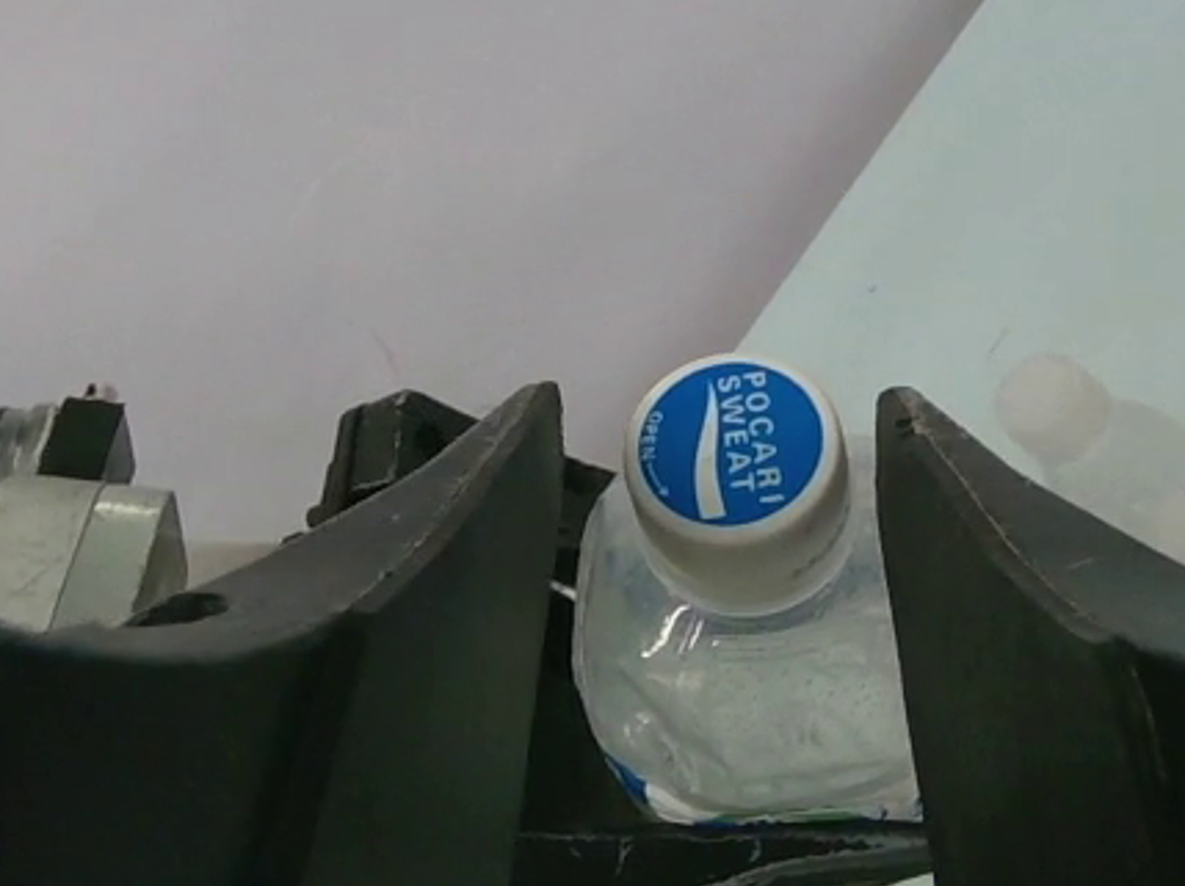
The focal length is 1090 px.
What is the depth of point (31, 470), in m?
0.160
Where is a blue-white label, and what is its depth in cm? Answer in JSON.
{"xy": [733, 445], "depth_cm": 15.4}
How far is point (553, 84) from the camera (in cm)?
82.7
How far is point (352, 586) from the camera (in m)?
0.080
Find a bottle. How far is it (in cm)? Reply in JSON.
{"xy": [733, 655], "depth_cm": 17.9}
